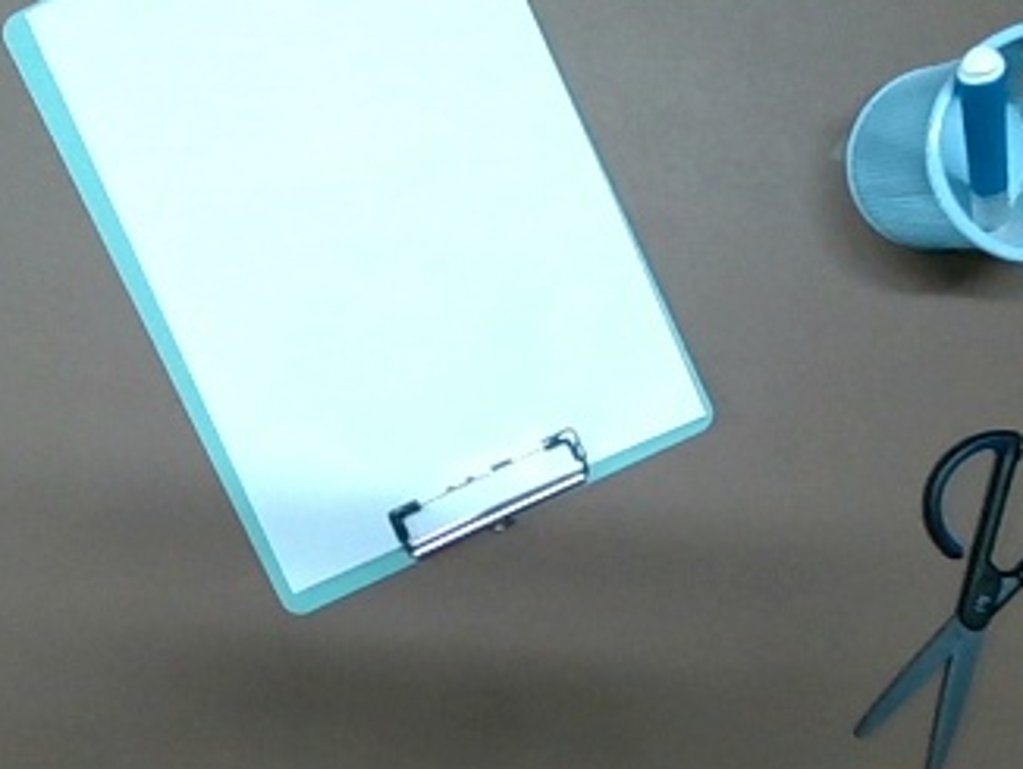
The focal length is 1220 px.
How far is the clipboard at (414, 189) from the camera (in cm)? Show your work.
Actual size ≈ 22.1 cm
Endpoints: (146, 322), (577, 110)
Size in the image = √((577 - 146)² + (322 - 110)²) = 480 px
Depth = focal length × actual size / size in the image = 1220 × 22.1 / 480 = 56.2 cm
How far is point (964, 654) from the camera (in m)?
0.568
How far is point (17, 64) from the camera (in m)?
0.560
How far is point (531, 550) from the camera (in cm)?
57.3
